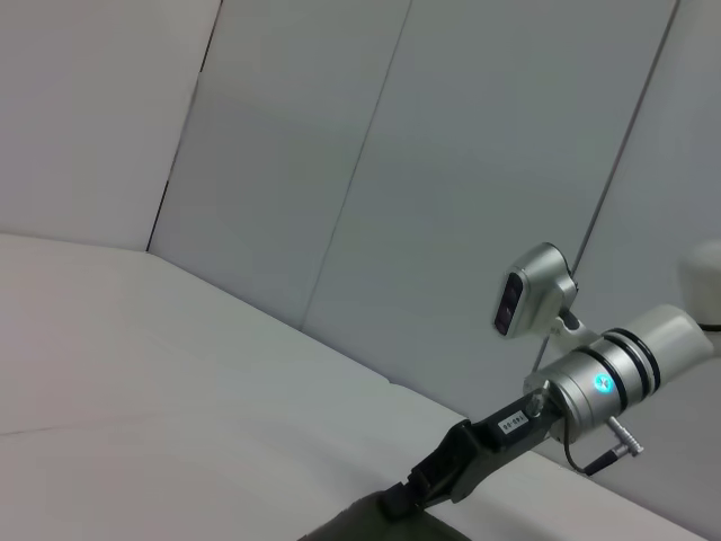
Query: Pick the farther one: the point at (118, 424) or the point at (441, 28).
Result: The point at (441, 28).
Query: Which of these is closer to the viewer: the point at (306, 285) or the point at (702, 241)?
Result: The point at (702, 241).
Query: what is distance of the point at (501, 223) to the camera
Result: 947 mm.
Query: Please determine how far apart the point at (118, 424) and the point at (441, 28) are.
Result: 726 mm.
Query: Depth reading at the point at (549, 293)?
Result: 594 mm.
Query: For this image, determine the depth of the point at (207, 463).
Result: 568 mm.
